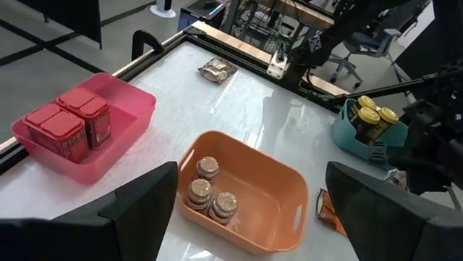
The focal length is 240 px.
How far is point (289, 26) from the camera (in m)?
3.036
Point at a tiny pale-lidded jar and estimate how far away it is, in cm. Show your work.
Position in the image: (200, 188)
Edge pixels: (188, 192), (211, 196)
Apparent size = sqrt((211 - 188)^2 + (196 - 192)^2) = 23 px
Physical size ≈ 3.4 cm
Distance from the camera = focal length * physical size / apparent size = 240 * 3.4 / 23 = 35.5 cm
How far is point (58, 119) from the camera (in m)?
0.323
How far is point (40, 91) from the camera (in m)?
1.486
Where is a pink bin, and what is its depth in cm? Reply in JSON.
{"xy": [132, 104], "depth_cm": 45.8}
